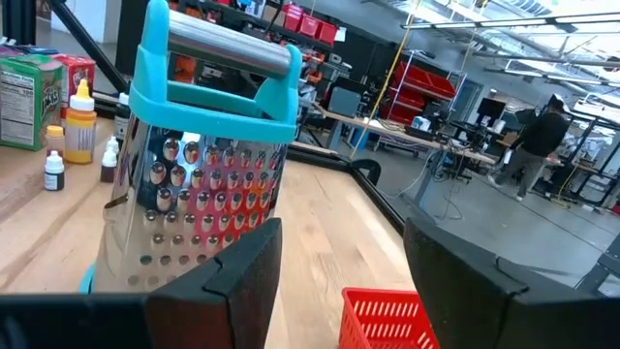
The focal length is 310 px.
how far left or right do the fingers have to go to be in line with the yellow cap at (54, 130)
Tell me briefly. Roughly 13.1 inches left.
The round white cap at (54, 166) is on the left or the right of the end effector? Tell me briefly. That's left.
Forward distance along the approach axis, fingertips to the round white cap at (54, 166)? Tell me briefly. The round white cap at (54, 166): 10.1 inches.
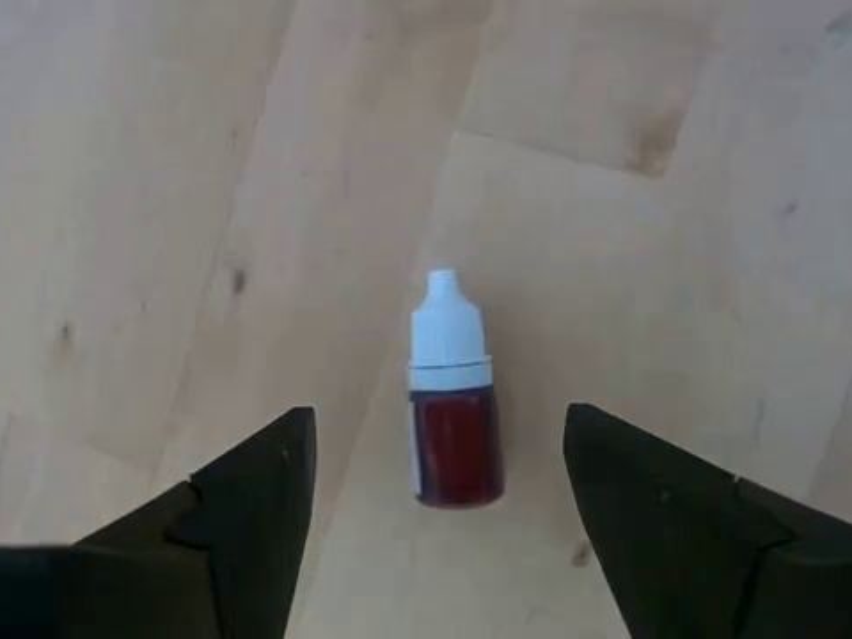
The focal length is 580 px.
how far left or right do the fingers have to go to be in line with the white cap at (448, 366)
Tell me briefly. Roughly 0.1 inches right.
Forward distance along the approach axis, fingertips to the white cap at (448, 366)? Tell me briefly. The white cap at (448, 366): 0.3 inches.
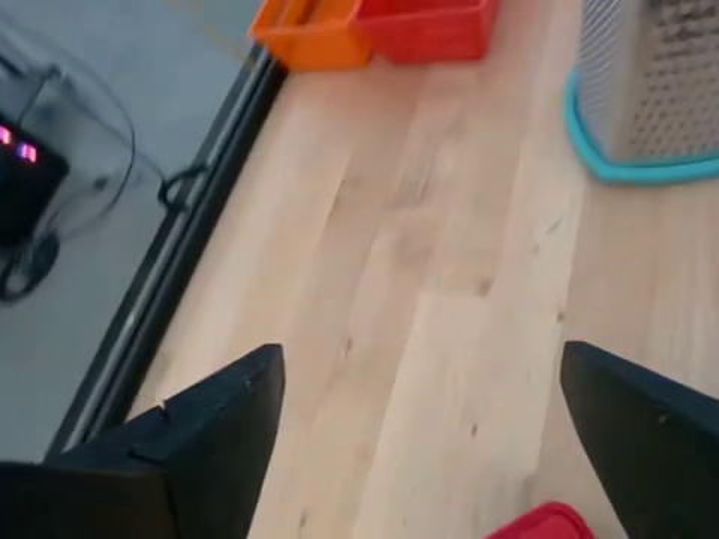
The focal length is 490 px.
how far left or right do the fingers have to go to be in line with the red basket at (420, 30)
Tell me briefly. Roughly 1.0 inches right.
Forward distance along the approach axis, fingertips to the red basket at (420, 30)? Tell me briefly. The red basket at (420, 30): 13.2 inches.
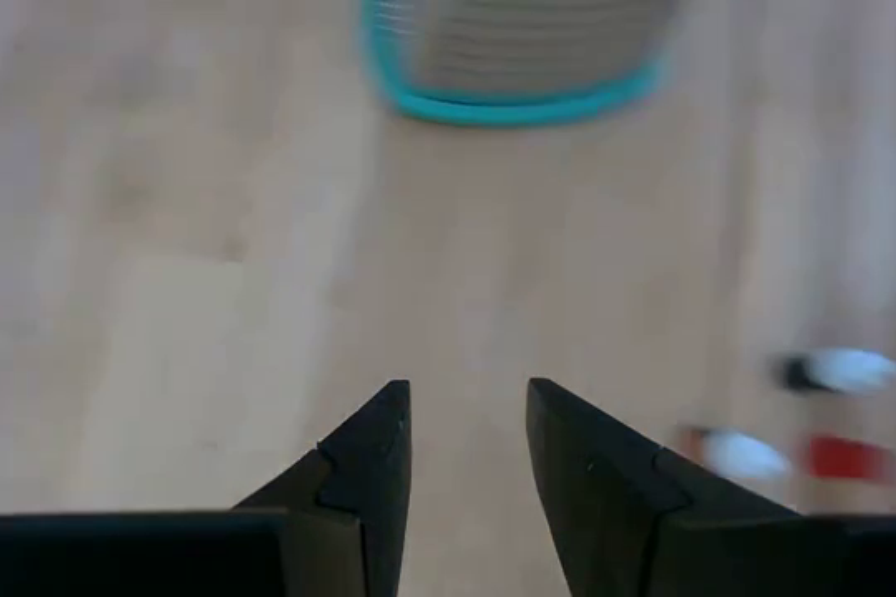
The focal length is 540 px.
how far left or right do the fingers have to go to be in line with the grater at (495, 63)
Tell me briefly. Roughly 1.0 inches right.
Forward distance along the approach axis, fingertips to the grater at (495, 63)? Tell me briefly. The grater at (495, 63): 6.4 inches.
